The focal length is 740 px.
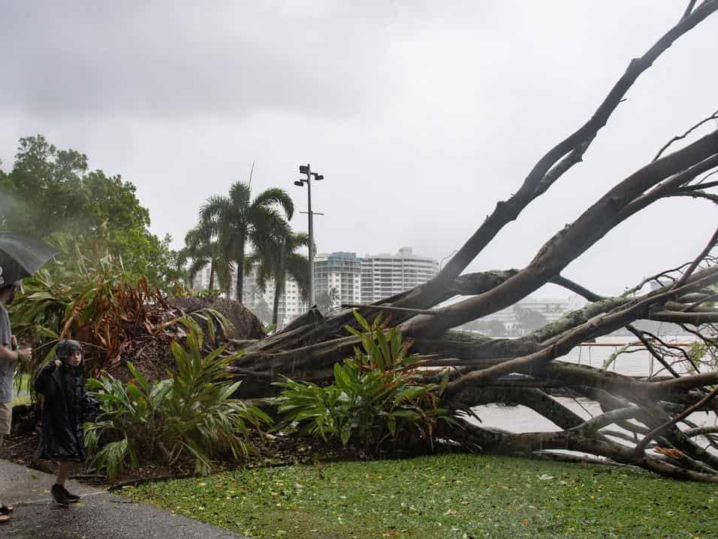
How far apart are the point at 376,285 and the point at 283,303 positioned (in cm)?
1854

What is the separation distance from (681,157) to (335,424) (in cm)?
435

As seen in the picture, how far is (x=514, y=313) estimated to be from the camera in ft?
35.2

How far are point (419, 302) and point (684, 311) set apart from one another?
9.55ft

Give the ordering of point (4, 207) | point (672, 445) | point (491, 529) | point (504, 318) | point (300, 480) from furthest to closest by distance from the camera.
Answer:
1. point (4, 207)
2. point (504, 318)
3. point (672, 445)
4. point (300, 480)
5. point (491, 529)

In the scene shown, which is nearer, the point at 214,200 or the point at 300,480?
the point at 300,480

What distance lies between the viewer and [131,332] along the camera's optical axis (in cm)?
837

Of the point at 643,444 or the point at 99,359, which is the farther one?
the point at 99,359

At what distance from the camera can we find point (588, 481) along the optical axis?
246 inches

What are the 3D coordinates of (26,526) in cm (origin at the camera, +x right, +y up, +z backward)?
(-210, -162, -463)

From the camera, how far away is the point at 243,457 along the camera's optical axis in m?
7.02

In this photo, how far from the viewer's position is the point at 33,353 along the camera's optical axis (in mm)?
8090

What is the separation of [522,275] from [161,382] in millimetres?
3955

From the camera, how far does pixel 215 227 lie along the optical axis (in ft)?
133

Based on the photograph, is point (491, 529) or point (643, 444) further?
point (643, 444)

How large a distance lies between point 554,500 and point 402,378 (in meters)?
2.37

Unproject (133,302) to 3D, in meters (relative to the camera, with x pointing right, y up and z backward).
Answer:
(-2.58, -0.38, -8.42)

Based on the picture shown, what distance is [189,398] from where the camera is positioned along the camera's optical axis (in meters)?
6.88

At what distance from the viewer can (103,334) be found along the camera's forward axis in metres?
7.97

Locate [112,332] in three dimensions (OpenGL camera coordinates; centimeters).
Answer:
(-269, -69, -802)

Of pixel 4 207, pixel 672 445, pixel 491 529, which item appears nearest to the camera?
pixel 491 529

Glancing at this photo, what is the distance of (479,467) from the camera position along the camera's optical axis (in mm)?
6829

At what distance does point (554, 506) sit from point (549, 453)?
2375 millimetres
